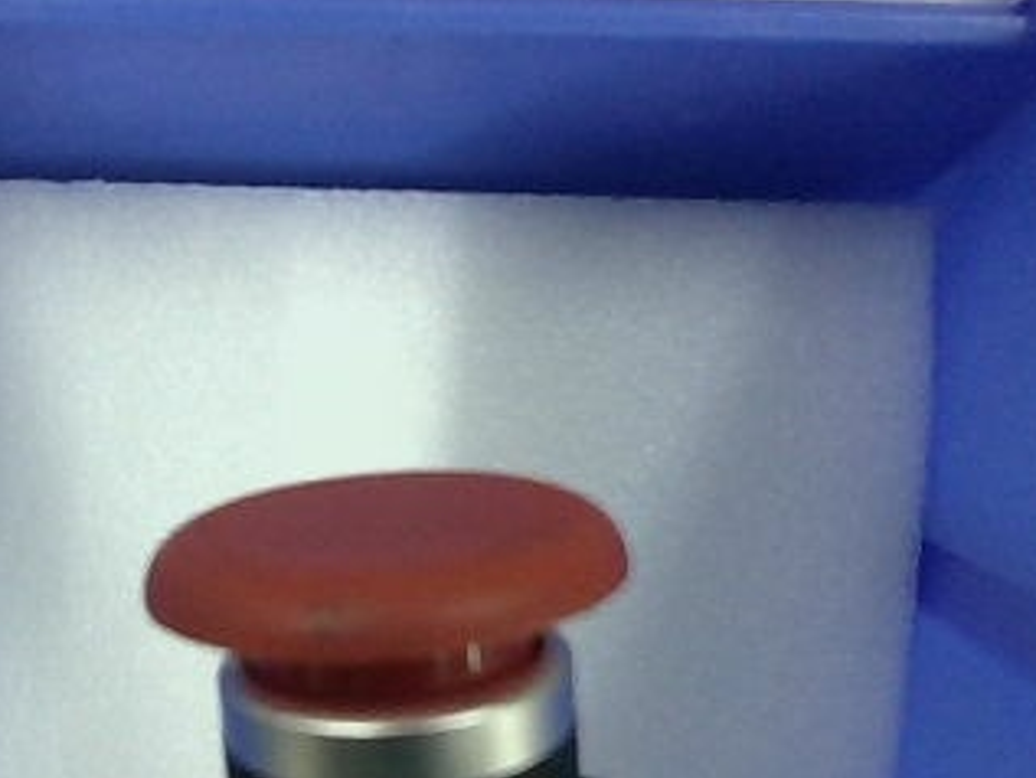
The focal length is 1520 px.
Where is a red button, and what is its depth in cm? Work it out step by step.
Position in the image: (397, 586)
Edges: (150, 610), (625, 567)
Size in pixels = sqrt((625 - 150)^2 + (610 - 567)^2) = 477 px
Physical size ≈ 4.3 cm
Distance from the camera = focal length * physical size / size in pixels = 1520 * 4.3 / 477 = 13.7 cm
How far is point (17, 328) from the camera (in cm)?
23.5
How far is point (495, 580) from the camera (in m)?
0.13
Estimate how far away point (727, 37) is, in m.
0.19
